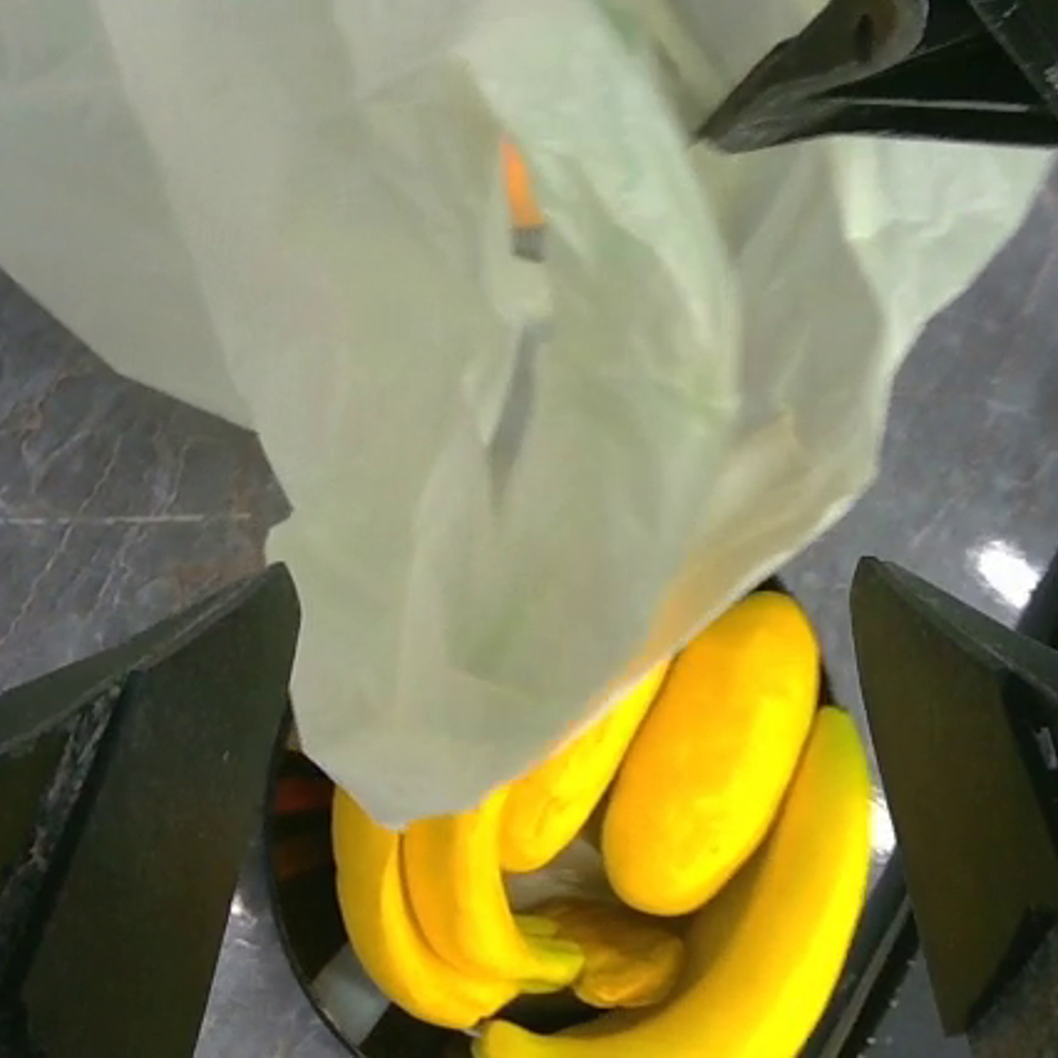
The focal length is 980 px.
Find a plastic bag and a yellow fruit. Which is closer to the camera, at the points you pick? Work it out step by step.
Plastic bag: at (212, 100), depth ≈ 20.3 cm
Yellow fruit: at (709, 761), depth ≈ 32.5 cm
Depths: 20.3 < 32.5
Answer: plastic bag
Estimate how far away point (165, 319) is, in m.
0.28
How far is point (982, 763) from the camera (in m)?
0.10
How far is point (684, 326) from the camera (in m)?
0.14
